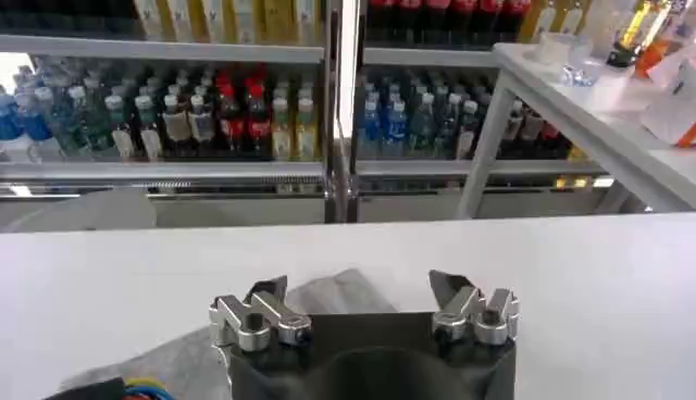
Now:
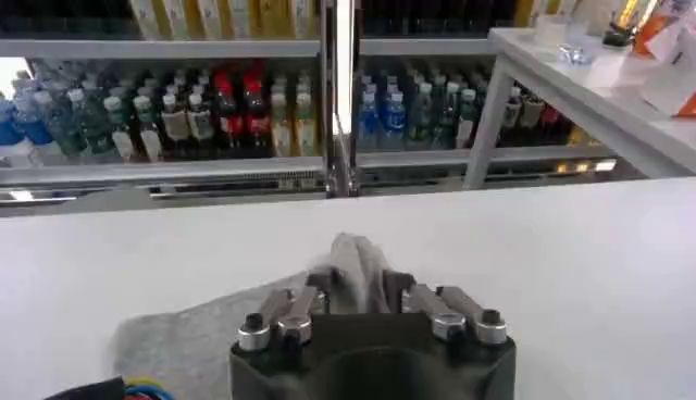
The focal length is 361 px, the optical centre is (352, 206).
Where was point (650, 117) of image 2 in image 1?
[650, 145]
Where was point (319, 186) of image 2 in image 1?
[317, 192]
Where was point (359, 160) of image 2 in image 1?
[359, 167]
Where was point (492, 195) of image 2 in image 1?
[492, 223]
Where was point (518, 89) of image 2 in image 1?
[520, 103]
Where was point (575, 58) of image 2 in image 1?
[578, 79]
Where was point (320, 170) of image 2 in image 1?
[319, 175]
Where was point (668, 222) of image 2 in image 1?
[663, 259]
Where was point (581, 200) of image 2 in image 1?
[578, 233]
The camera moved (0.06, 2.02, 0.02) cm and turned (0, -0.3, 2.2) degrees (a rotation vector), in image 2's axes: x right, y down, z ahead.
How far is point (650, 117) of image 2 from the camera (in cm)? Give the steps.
Match in image 1: (650, 145)
Lens distortion: small
Without the rotation = (650, 145) rotated by (0, 0.3, -2.2) degrees = (651, 133)
Parallax in y = 133 - 117 = 16 px
Pixels from centre = 133 - 206 = -73 px
Depth = (focal length * move down - pixels from centre * move ahead) / parallax = (361 * 2.02 - (-73) * 0.02) / 16 = (729.22 - (-1.46)) / 16 = 730.68 / 16 = 45.7 cm
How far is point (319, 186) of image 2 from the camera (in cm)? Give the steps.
Match in image 1: (317, 192)
Lens distortion: small
Without the rotation = (317, 192) rotated by (0, 0.3, -2.2) degrees = (318, 193)
Parallax in y = 193 - 186 = 7 px, too small to triangulate
Depth by eye ~ 103.8 cm
